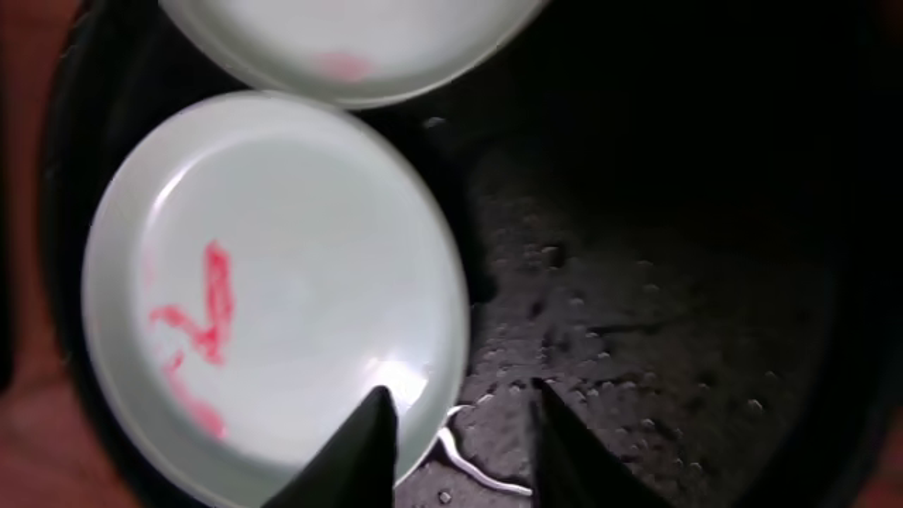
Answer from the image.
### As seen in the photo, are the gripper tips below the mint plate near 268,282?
Yes.

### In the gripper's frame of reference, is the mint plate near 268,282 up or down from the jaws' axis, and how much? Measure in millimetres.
The TCP, moving up or down in the gripper's frame to center on the mint plate near 268,282, needs to go 29 millimetres down.

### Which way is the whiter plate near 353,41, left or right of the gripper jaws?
Left for the whiter plate near 353,41.

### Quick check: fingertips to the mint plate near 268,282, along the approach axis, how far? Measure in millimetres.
Still 113 millimetres.

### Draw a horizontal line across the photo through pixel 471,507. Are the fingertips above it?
Yes.

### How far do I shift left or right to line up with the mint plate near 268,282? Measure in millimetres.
83 millimetres left.

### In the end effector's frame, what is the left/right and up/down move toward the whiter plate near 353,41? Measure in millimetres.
It's 39 millimetres left and 72 millimetres up in the gripper's frame.

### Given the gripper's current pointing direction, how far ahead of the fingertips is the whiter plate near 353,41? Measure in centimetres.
Still 13.3 centimetres.

